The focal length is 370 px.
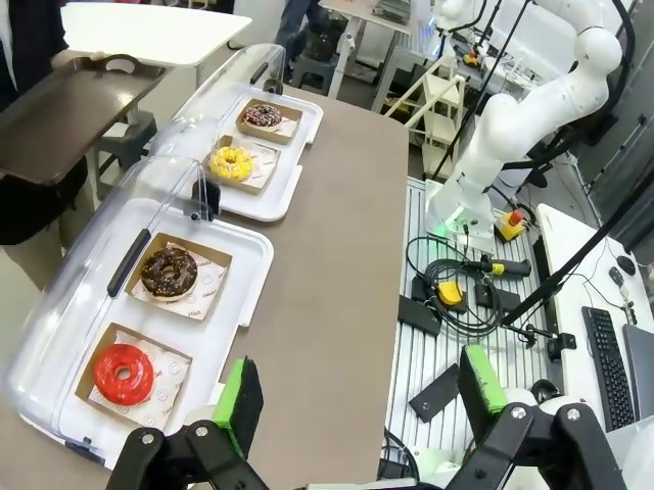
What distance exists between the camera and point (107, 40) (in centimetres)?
108.9

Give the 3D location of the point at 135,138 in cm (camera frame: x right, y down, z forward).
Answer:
(-84.0, -49.0, 143.7)

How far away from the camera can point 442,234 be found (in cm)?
101.9

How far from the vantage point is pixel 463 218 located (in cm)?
100.5

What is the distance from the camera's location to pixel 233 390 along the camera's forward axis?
0.113 m

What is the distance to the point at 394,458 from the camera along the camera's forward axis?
619 mm

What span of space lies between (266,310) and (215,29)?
1.244 meters

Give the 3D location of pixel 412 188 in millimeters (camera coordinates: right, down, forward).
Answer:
(268, -190, 1122)

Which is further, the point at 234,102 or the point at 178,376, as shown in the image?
the point at 234,102

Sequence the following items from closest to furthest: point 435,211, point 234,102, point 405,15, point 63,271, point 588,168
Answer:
point 63,271 → point 234,102 → point 435,211 → point 405,15 → point 588,168

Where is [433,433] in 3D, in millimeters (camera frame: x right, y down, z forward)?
(221, 377, 675)

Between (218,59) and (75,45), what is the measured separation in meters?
2.011

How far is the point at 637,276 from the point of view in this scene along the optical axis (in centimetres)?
108.5

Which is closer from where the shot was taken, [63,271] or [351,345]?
[63,271]

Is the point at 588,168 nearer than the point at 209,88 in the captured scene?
No

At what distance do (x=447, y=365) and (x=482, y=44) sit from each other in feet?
8.118

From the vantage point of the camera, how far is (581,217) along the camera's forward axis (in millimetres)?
2882

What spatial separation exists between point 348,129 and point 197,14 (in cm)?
102.3

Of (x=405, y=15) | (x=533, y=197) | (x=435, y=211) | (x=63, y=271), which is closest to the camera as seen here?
(x=63, y=271)

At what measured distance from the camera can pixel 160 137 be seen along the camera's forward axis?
57.9 cm

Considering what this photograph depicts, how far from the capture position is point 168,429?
44.0cm

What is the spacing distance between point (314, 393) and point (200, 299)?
234mm

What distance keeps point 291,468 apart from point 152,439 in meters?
0.453
